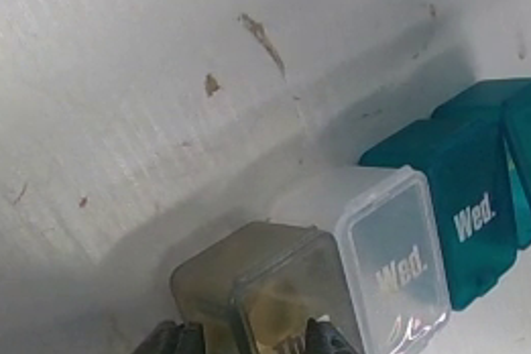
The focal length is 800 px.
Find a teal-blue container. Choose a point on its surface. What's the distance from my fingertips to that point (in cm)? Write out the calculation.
Where the fingertips would meet: at (249, 336), depth ≈ 14.9 cm
Teal-blue container: at (458, 155), depth ≈ 17.5 cm
Forward = object depth − fingertip depth = 17.5 − 14.9 = 2.6 cm
Right of the fingertips ≈ 4.6 cm
Down from the fingertips ≈ -3.7 cm
Straight-line distance = √(forward² + right² + down²) = √(2.6² + 4.6² + (-3.7)²) = 6.5 cm
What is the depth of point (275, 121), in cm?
16.9
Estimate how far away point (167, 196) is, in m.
0.153
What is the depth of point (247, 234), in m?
0.161
